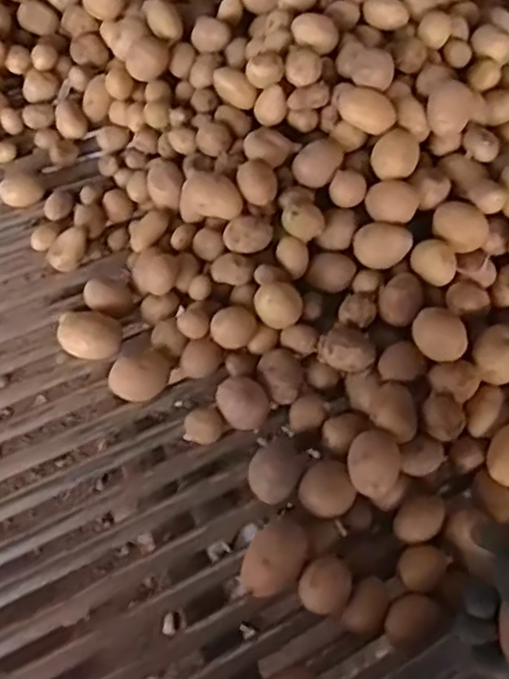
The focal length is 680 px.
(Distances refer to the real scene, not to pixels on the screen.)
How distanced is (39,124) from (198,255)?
0.251 meters

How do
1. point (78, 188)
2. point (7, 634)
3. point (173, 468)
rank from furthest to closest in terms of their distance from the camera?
1. point (78, 188)
2. point (173, 468)
3. point (7, 634)

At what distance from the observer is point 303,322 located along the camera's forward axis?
0.630 m

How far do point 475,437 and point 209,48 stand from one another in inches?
18.75

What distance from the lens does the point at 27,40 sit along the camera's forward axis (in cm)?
77.3

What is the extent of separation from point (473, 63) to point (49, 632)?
0.649 m

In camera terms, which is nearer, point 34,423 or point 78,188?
point 34,423

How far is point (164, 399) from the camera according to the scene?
0.631 m

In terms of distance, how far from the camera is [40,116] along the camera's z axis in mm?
732

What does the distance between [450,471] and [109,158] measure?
1.511 ft

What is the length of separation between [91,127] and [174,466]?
37.8 centimetres

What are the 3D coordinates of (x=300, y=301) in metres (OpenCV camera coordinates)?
(0.042, -0.035, 0.618)

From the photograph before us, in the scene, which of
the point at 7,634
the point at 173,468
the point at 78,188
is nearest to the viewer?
the point at 7,634

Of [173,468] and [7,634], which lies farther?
[173,468]

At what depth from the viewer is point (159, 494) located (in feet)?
1.983

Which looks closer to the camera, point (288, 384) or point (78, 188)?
point (288, 384)

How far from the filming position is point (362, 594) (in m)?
0.564

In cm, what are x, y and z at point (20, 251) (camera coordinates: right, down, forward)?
(-23.1, -8.9, 68.0)

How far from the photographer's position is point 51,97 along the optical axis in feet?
2.432

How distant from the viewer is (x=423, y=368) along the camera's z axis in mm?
599

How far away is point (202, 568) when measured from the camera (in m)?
0.584

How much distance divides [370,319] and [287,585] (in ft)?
0.754

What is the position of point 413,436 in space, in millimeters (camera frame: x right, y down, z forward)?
(132, 78, 574)
